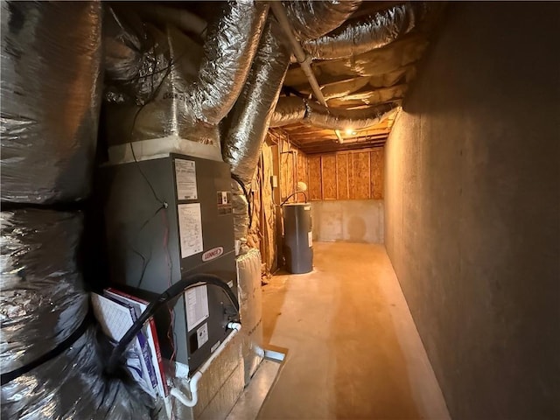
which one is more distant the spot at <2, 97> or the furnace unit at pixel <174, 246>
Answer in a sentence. Of the spot at <2, 97> and the furnace unit at pixel <174, 246>, the one farther from the camera is the furnace unit at pixel <174, 246>.
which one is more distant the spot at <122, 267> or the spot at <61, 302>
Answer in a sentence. Of the spot at <122, 267> and the spot at <61, 302>, the one farther from the camera is the spot at <122, 267>.
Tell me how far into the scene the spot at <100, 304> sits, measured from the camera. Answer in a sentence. The spot at <100, 304> sits 1.46 m from the camera.
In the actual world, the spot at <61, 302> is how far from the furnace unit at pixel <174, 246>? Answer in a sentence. The spot at <61, 302> and the furnace unit at pixel <174, 246> sit about 0.51 m from each other.
